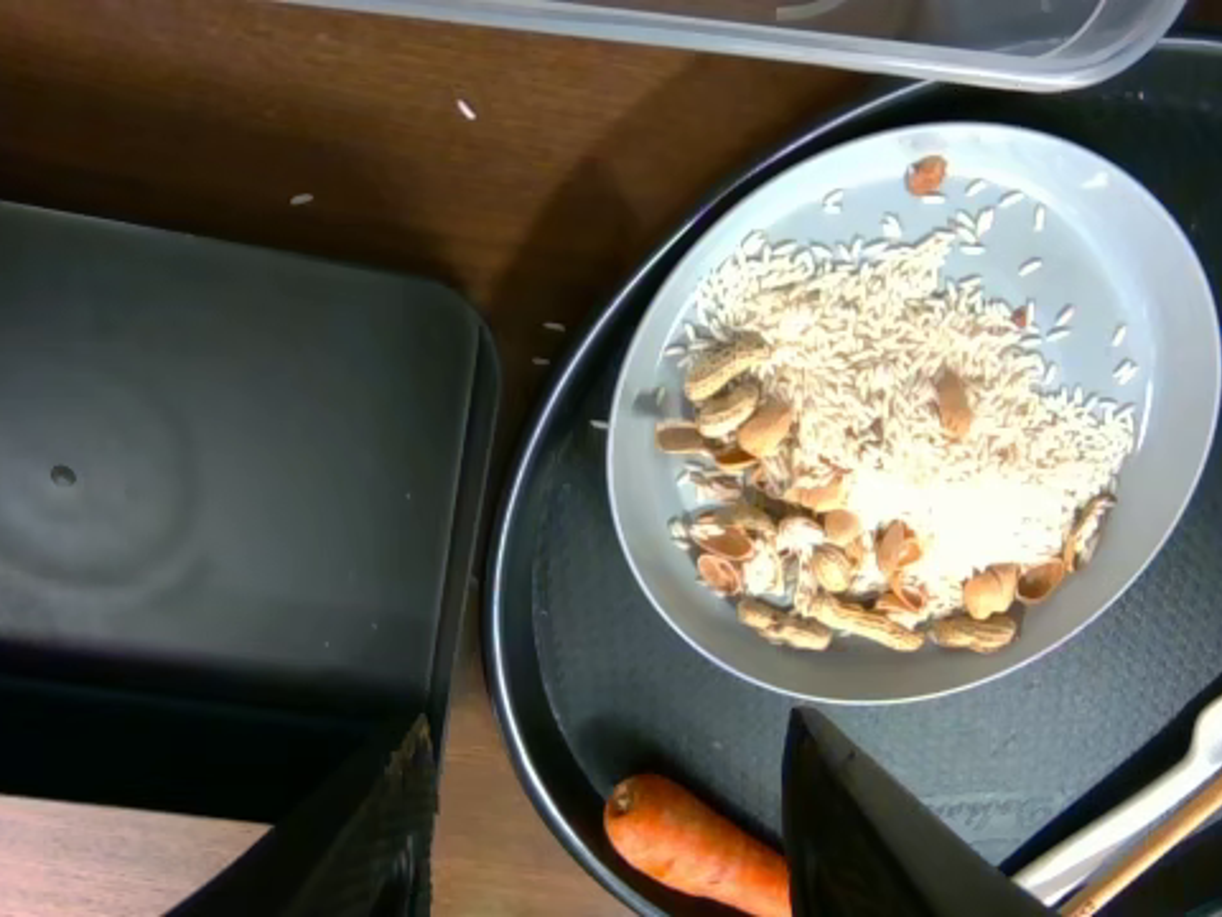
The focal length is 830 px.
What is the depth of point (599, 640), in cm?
29.5
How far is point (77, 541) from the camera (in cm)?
27.5
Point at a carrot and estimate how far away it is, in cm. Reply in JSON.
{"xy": [678, 841], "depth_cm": 29.7}
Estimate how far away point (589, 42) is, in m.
0.226
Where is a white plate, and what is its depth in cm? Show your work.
Pixel: (1118, 271)
Edges: (663, 612), (1164, 211)
Apparent size = √((1164 − 663)² + (612 − 211)²) = 642 px
True size ≈ 18.5 cm
Depth = focal length × true size ÷ apparent size = 830 × 18.5 ÷ 642 = 23.9 cm
